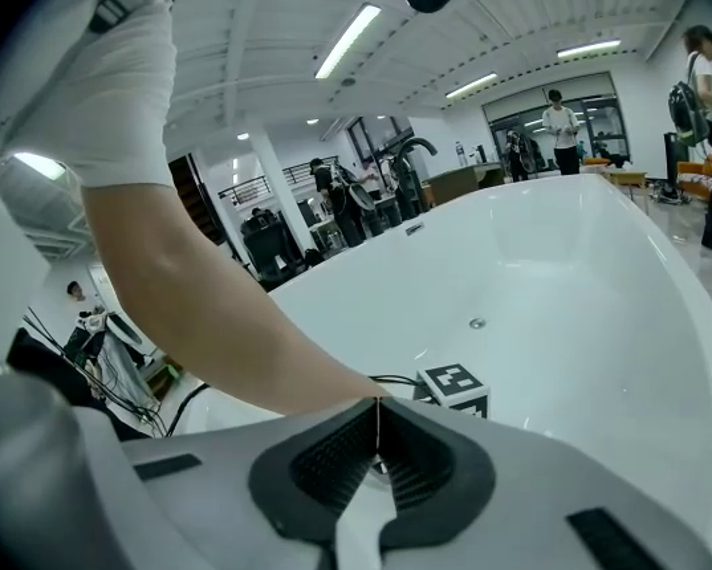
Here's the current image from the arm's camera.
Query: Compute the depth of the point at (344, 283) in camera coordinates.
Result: 60.3 centimeters.
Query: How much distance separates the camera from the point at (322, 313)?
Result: 56.7 centimeters.
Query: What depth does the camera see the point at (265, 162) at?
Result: 257.8 centimeters.
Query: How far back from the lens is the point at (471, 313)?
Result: 77.1 centimeters.
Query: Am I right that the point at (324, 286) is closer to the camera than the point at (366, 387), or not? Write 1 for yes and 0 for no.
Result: 0
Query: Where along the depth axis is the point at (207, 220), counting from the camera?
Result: 315.6 centimeters.
